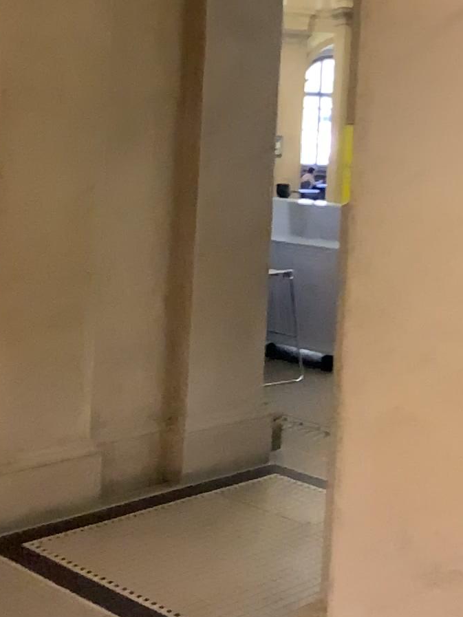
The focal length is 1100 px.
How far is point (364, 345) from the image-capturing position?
286 centimetres

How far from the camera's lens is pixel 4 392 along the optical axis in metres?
4.51

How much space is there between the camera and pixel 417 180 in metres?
2.72

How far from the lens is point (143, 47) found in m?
4.88

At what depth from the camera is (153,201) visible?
500cm

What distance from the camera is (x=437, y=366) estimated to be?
2708mm

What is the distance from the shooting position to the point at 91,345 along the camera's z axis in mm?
4825

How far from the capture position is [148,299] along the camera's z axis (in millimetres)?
5010

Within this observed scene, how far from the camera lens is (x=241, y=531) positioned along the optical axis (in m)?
4.58
